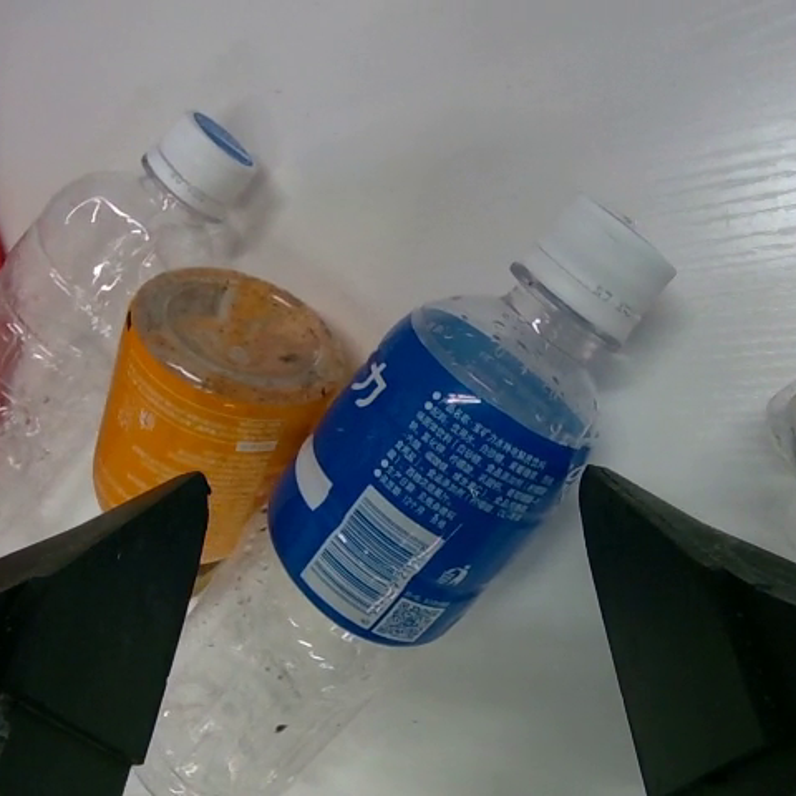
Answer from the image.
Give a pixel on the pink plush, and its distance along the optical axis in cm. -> No pink plush in this image
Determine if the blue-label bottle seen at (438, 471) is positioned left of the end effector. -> No
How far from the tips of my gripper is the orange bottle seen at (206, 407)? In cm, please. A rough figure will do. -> 6 cm
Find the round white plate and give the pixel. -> No round white plate visible
